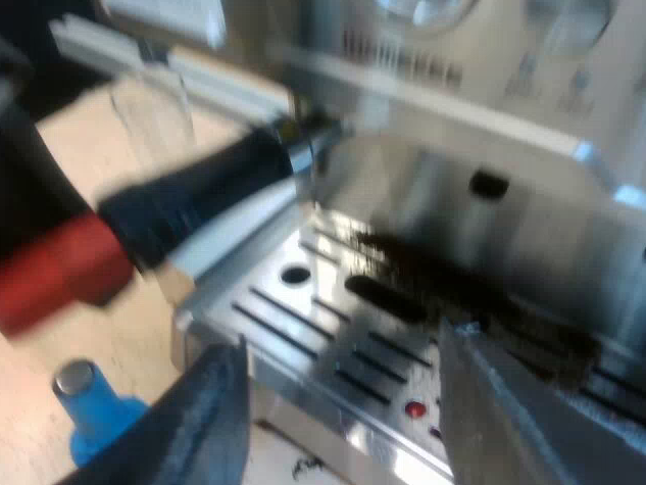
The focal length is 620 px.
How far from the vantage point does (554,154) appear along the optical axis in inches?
6.46

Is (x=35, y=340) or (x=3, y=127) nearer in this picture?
(x=3, y=127)

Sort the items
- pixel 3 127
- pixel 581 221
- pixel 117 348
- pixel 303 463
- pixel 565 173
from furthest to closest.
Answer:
pixel 117 348 > pixel 303 463 > pixel 581 221 > pixel 3 127 > pixel 565 173

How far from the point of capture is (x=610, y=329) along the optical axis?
328 mm

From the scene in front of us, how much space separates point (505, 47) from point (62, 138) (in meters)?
0.567

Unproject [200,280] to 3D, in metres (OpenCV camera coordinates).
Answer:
(-0.079, 0.025, 0.405)

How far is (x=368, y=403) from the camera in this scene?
1.050 ft

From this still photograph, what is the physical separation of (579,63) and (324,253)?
0.265 m

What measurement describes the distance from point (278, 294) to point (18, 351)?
198 mm

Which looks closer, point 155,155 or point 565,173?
point 565,173

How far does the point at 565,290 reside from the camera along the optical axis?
0.332 meters

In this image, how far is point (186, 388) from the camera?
96 millimetres

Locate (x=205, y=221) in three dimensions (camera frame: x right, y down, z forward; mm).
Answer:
(-48, -9, 255)

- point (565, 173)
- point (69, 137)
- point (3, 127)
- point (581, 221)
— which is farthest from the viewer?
point (69, 137)

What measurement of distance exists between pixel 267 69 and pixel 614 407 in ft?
0.768

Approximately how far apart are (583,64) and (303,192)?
283 millimetres

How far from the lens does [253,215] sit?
17.44 inches

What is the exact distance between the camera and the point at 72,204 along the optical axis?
0.230 m

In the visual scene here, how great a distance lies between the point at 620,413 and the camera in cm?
30.4

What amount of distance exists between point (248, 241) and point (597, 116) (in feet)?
0.974

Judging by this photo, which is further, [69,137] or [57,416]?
[69,137]

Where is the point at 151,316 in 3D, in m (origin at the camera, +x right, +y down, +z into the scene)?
(-0.124, 0.053, 0.452)

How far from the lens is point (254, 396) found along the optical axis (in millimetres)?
352
